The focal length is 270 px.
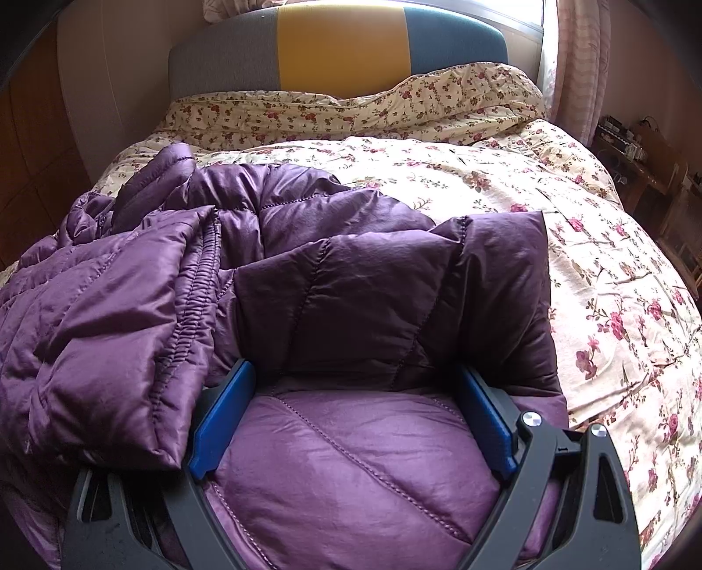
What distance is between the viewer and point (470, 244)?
0.309 feet

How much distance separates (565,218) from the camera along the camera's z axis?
0.670 ft

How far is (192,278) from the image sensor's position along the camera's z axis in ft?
0.323

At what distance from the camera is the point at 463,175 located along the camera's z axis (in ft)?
0.764

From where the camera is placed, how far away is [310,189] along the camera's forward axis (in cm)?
16.2

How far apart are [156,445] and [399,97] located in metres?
0.832

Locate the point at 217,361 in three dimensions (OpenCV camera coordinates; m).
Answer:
(-0.050, 0.025, 0.093)

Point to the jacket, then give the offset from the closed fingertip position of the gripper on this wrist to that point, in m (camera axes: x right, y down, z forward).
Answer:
(307,284), offset (-0.016, -0.041, -0.033)

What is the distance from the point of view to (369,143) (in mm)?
462

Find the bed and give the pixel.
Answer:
(592,272)

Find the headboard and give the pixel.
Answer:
[342, 44]

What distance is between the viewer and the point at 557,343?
0.124 m

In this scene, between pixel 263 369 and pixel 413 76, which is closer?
pixel 263 369

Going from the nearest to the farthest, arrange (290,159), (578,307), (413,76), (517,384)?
(517,384), (578,307), (290,159), (413,76)

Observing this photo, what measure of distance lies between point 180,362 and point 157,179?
0.168 meters

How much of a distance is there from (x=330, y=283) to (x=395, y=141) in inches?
19.98

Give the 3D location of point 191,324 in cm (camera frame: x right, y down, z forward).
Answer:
(-5.8, 1.0, 8.7)

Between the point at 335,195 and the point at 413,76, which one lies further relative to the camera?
the point at 413,76

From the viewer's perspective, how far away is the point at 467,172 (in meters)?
0.233

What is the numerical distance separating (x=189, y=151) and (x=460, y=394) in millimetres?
262
